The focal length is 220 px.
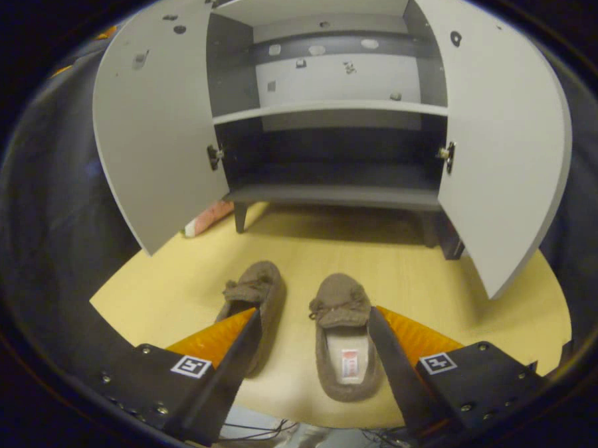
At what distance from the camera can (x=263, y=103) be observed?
588 millimetres

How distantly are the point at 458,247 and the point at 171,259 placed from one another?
645mm

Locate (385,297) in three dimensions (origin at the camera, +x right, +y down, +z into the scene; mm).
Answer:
(138, 136, 308)

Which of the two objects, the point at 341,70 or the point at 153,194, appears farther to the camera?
the point at 341,70

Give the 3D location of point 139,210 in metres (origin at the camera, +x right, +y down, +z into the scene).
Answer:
(-0.239, -0.024, 0.253)

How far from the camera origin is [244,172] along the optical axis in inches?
21.64

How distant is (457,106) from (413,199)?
8.24 inches

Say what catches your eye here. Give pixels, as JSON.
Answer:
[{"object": "shoe cabinet", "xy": [331, 108]}]

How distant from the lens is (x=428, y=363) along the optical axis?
58mm

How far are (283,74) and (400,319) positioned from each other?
0.729m

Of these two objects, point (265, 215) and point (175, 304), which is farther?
point (265, 215)

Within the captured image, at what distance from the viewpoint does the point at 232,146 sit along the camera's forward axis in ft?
1.550

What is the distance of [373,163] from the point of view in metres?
0.569

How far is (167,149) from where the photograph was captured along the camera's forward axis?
29.0 centimetres

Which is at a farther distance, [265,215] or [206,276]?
[265,215]

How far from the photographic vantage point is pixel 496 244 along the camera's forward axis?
15.8 centimetres

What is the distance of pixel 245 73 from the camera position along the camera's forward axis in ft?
1.543

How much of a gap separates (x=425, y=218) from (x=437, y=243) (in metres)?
0.080
